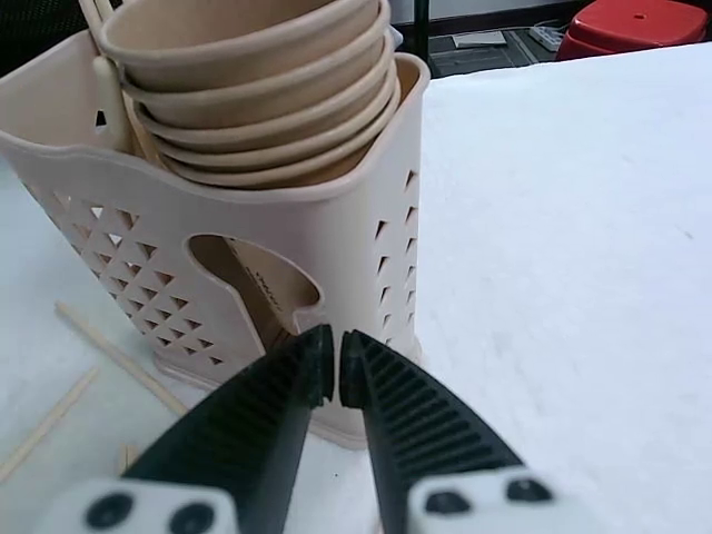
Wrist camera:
(1) I'm checking: pixel column 570, row 199 further than 50 cm from the camera?
Solution: no
(2) Which one is closer to the lens, pixel column 115, row 503 or the loose chopstick located at column 112, row 350, in this image?
Solution: pixel column 115, row 503
(3) If I'm looking through this camera, how far away is the cups located at column 257, row 90, in centimeters?
Solution: 10.8
(4) Find the depth of the basket wall located at column 135, row 223. In centimeters, please.
Solution: 17.0
